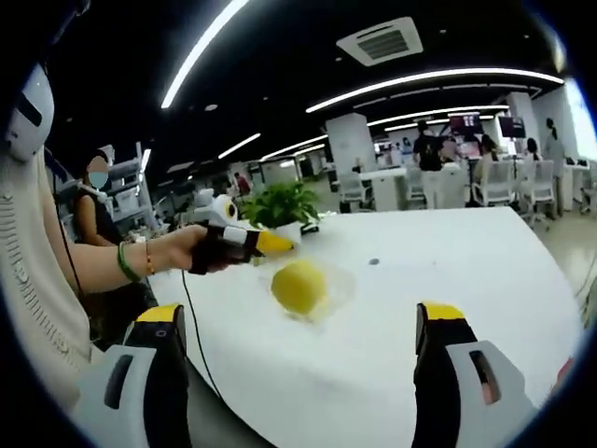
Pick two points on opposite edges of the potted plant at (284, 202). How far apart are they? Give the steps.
Actual size ≈ 23.4 cm
Opposite edges: (274, 229), (293, 182)
Apparent size = √((293 − 274)² + (229 − 182)²) = 51 px
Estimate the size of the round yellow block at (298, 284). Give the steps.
Actual size ≈ 6.9 cm
Opposite edges: (282, 269), (317, 303)
Apparent size = √((317 − 282)² + (303 − 269)²) = 49 px
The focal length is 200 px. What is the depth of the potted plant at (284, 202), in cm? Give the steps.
Distance from the camera = focal length × actual size / apparent size = 200 × 23.4 / 51 = 91.8 cm
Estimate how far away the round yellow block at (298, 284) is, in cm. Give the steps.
Distance from the camera = focal length × actual size / apparent size = 200 × 6.9 / 49 = 28.2 cm
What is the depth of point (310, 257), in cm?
82.1
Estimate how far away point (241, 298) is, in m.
0.62
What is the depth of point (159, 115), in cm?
249.0
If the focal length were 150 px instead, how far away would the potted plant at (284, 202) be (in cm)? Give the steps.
Distance from the camera = focal length × actual size / apparent size = 150 × 23.4 / 51 = 68.8 cm
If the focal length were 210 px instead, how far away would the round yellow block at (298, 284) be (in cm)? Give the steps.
Distance from the camera = focal length × actual size / apparent size = 210 × 6.9 / 49 = 29.6 cm
